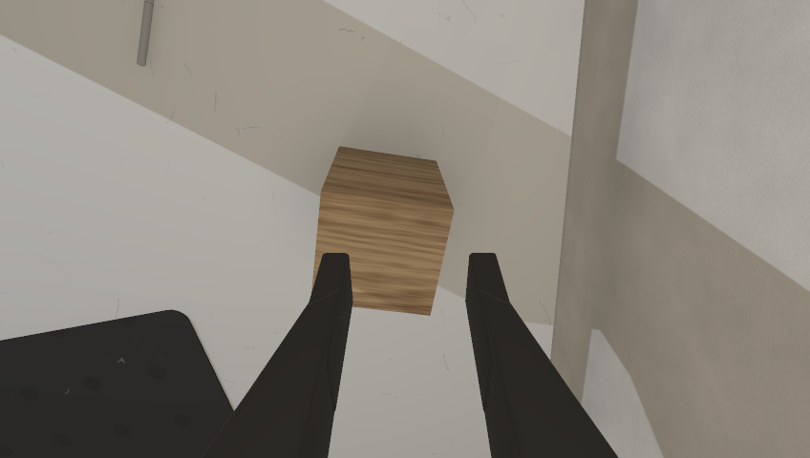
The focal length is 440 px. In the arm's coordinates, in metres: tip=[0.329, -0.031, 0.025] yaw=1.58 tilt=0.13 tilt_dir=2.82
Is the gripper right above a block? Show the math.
Block: pixel (386, 227)
Spot straight below the gripper: (406, 242)
Error right in the picture ≈ -0.007 m
Error up in the picture ≈ 0.006 m
Picture right, in the arm's axes = (cos(yaw), sin(yaw)) = (cos(1.58), sin(1.58)) = (-0.009, 1.000)
Picture up, in the arm's axes = (-sin(yaw), cos(yaw)) = (-1.000, -0.009)
Move = error right × picture right + error up × picture up = -0.007 × (-0.009, 1.000) + 0.006 × (-1.000, -0.009) = (-0.006, -0.007) m
Target = tip + move = (0.329, -0.031) + (-0.006, -0.007) = (0.323, -0.038) m
Length of the move = √((-0.006)² + (-0.007)²) = 0.009 m
Lined up (within 0.02 m)? 0.009 < 0.02, so yes
